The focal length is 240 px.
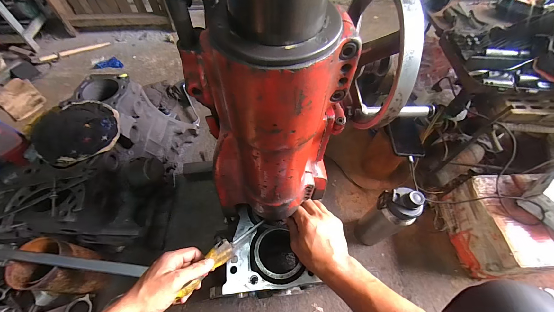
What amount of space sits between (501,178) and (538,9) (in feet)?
1.731

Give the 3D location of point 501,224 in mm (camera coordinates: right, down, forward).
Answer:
(522, 158, 565)

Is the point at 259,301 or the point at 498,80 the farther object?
the point at 259,301

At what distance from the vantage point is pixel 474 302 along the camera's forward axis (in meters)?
0.306

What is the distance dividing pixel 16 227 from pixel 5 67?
0.966 m

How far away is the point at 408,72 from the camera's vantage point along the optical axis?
0.708 feet

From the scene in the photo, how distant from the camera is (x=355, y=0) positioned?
0.293 meters

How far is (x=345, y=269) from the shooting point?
346 mm

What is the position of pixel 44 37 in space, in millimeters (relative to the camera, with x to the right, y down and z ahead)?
(-1050, -534, 1100)

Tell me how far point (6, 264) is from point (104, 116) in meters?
0.341

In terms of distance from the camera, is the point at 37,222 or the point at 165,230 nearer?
the point at 37,222

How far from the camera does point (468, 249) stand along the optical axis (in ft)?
2.096

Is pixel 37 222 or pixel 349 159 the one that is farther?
pixel 349 159

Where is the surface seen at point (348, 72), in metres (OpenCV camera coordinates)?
(0.054, -0.063, 0.184)

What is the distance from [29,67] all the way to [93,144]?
848 millimetres

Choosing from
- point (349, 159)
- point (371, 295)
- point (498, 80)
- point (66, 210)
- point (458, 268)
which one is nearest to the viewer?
point (371, 295)

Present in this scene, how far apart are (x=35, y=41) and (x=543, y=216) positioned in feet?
6.079

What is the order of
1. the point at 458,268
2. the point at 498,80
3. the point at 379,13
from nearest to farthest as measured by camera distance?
the point at 498,80 → the point at 458,268 → the point at 379,13

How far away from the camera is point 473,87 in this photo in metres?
0.526

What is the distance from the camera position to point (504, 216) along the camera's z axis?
573 mm

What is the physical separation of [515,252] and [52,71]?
5.371 ft

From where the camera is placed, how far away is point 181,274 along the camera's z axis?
331mm

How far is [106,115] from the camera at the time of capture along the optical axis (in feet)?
1.857
